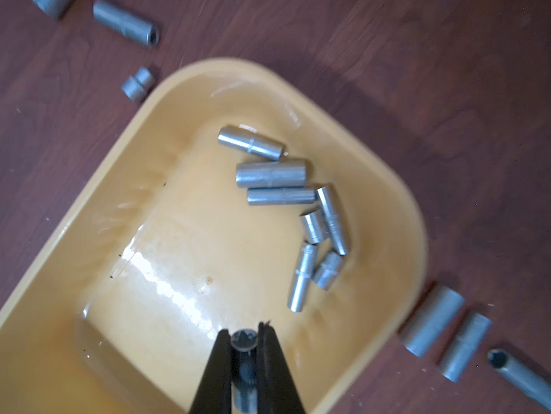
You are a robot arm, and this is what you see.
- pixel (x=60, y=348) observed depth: 185 mm.
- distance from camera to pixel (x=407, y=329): 195 mm.
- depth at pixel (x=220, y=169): 190 mm.
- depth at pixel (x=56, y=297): 167 mm.
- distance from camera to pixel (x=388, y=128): 195 mm.
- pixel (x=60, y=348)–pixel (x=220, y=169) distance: 174 mm.
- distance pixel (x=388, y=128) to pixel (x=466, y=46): 73 mm.
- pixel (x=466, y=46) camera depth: 192 mm.
